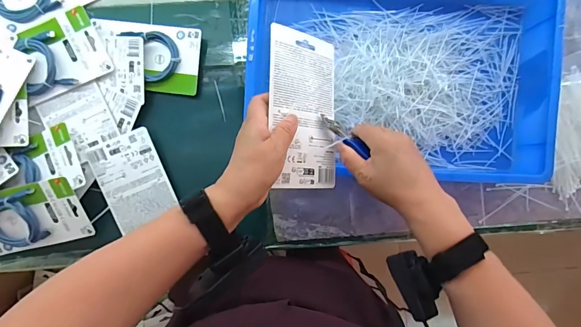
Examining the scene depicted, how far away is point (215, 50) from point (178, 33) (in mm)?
58

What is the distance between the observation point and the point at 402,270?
0.38 meters

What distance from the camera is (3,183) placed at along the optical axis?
0.54 m

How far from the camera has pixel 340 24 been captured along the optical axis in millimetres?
551

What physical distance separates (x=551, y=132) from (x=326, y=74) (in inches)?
12.71

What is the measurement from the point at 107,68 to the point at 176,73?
101 mm

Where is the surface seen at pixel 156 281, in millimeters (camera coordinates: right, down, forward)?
(-116, 103, 321)

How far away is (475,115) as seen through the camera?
0.55 m

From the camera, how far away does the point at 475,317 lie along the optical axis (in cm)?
33.4

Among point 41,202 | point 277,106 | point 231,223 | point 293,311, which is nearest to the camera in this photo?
point 293,311

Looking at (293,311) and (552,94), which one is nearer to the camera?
(293,311)

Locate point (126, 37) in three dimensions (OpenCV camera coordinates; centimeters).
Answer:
(-24.3, -18.8, 55.1)

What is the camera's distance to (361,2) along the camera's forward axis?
21.78 inches

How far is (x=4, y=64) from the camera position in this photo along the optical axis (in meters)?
0.54

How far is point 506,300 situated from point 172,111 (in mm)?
499

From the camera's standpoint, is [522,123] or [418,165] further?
[522,123]

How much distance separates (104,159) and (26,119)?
0.12m

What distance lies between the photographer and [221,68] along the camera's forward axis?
0.58 metres

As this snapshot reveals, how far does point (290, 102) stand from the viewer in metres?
0.41

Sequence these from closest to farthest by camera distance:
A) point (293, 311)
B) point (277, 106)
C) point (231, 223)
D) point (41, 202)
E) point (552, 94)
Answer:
1. point (293, 311)
2. point (231, 223)
3. point (277, 106)
4. point (552, 94)
5. point (41, 202)

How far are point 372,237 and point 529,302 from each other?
0.27 m

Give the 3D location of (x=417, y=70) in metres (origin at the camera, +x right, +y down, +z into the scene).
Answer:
(0.187, -0.136, 0.530)

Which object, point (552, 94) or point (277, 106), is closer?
point (277, 106)
